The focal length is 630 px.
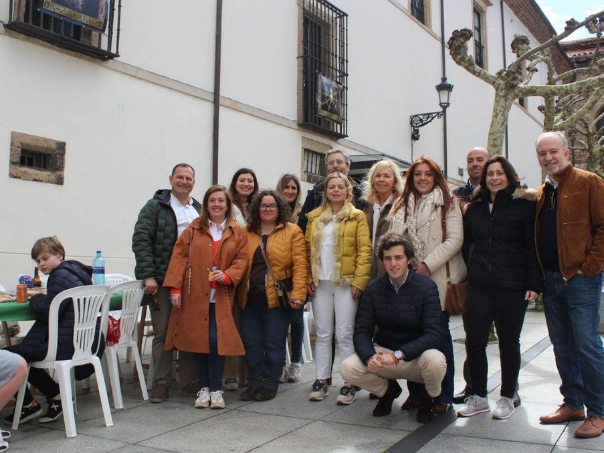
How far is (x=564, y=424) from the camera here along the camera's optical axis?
154 inches

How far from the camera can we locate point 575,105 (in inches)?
1014

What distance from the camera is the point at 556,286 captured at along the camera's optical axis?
3848 millimetres

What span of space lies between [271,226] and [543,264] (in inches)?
79.6

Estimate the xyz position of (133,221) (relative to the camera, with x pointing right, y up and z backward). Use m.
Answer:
(-2.19, 0.06, -8.14)

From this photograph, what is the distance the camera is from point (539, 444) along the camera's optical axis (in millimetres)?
3512

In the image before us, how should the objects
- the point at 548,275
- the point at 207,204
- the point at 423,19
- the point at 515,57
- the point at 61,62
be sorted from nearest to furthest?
the point at 548,275 → the point at 207,204 → the point at 61,62 → the point at 423,19 → the point at 515,57

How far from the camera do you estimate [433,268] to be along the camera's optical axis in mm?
4205

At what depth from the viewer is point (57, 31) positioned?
723cm

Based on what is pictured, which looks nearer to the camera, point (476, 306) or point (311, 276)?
point (476, 306)

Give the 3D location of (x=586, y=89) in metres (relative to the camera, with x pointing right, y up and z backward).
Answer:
(4.22, 2.02, -9.40)

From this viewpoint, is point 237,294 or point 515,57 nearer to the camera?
point 237,294

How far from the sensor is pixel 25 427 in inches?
158

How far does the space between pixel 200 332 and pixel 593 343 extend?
2.56 metres

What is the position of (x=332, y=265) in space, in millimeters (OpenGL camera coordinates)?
(220, -285, -4622)

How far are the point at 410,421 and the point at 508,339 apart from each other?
814 mm

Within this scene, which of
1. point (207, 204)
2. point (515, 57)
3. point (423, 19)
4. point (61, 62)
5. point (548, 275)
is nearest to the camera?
point (548, 275)

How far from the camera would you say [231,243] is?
15.4 feet

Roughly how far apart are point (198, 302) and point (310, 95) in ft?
24.4

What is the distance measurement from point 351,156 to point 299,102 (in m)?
1.62

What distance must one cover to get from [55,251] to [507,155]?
1935 cm

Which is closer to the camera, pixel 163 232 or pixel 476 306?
pixel 476 306

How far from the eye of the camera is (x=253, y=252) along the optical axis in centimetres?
481
